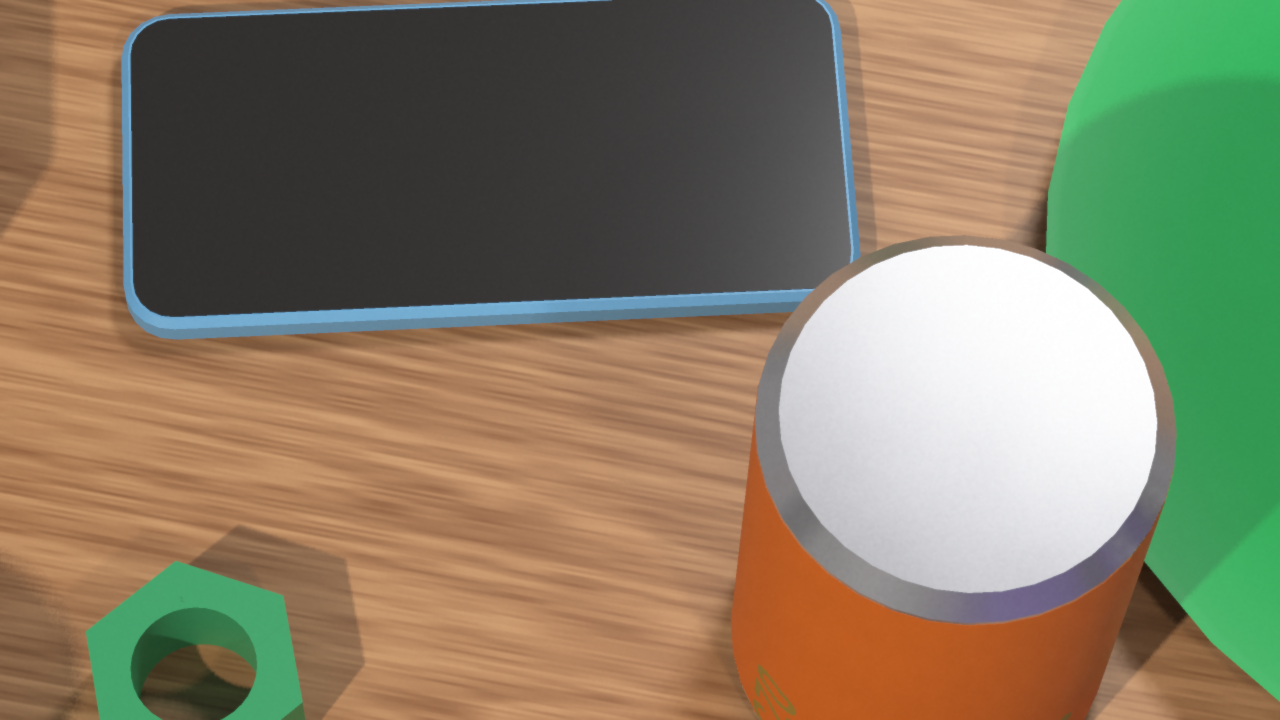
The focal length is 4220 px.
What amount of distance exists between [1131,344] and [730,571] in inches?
5.05

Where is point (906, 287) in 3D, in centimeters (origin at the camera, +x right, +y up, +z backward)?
(4.7, 1.3, -74.6)

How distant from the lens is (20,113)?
2.886 feet

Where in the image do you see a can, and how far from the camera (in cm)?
(948, 489), 73.0 cm

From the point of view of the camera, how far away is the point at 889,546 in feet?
2.380

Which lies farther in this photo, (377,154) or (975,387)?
(377,154)

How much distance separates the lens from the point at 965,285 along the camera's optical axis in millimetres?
746

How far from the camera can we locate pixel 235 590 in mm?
815

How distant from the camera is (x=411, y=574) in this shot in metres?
0.839

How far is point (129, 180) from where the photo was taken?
865 mm

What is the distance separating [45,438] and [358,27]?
0.358 ft

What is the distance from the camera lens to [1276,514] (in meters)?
0.837

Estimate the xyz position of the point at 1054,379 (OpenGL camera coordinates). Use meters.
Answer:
(0.073, -0.003, -0.739)

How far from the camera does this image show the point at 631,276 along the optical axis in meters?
0.858

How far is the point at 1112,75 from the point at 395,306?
0.155 meters

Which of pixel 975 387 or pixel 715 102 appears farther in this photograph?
pixel 715 102

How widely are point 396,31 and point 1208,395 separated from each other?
0.605 ft
